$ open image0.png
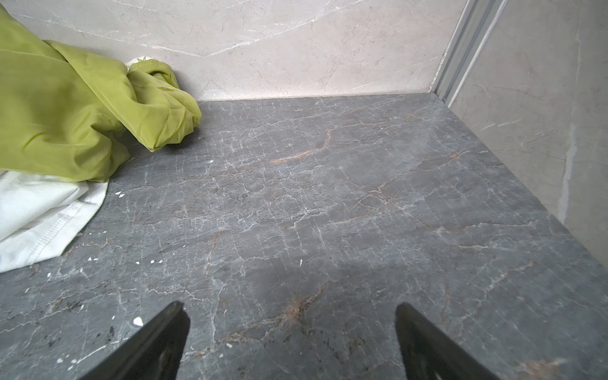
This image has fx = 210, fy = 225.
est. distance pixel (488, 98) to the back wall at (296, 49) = 32 centimetres.
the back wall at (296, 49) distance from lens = 37 centimetres.
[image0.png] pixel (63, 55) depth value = 25 centimetres.
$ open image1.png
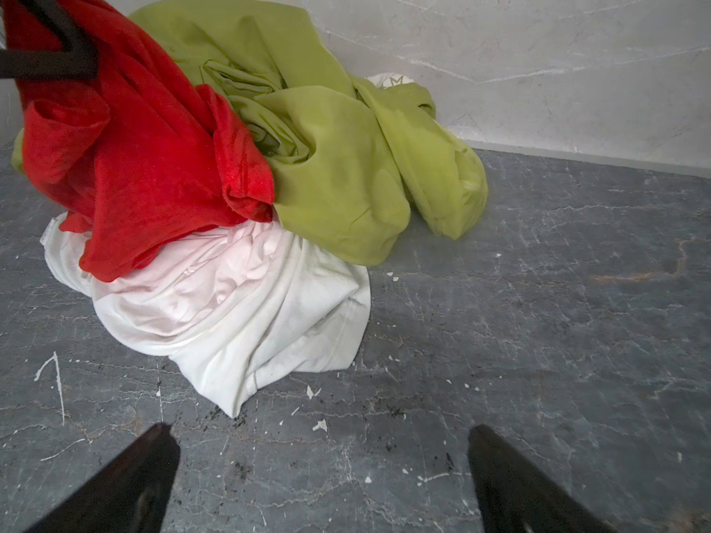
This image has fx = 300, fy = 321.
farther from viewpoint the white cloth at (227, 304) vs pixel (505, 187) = Pixel (505, 187).
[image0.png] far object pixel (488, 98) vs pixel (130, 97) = Pixel (488, 98).
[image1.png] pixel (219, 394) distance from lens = 22 centimetres.
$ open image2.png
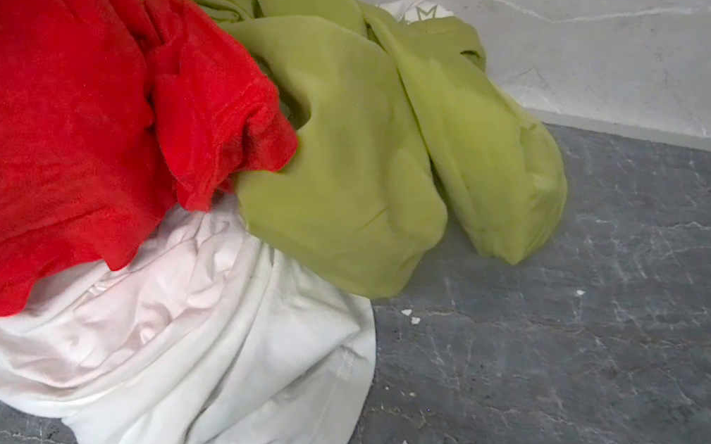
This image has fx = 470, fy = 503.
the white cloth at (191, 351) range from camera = 22 centimetres.
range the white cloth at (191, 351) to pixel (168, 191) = 8 centimetres.
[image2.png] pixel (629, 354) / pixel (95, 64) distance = 31 centimetres.
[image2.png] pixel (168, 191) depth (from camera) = 22 centimetres.
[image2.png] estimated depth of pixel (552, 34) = 43 centimetres.
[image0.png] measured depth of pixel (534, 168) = 28 centimetres.
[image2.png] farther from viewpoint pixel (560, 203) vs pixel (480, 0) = Pixel (480, 0).
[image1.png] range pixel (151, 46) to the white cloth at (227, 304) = 16 centimetres.
